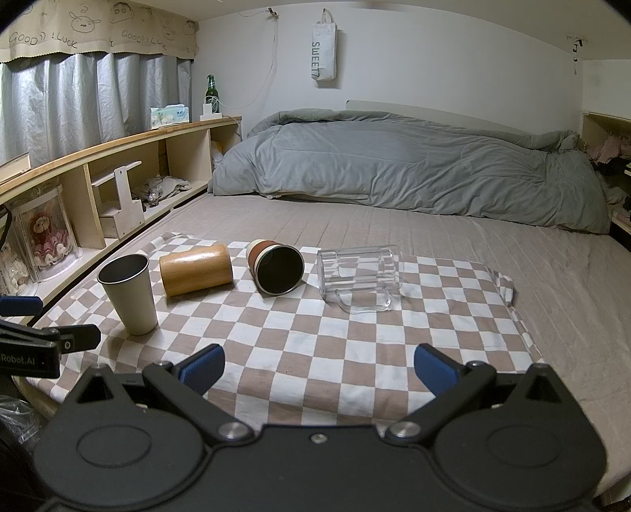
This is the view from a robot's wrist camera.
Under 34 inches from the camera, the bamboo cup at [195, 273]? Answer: yes
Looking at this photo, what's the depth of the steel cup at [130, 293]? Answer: 13.1 inches
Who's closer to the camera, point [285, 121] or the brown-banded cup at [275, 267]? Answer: the brown-banded cup at [275, 267]
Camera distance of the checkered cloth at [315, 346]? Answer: 14.9 inches
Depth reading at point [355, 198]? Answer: 43.2 inches
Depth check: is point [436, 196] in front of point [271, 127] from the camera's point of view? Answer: yes
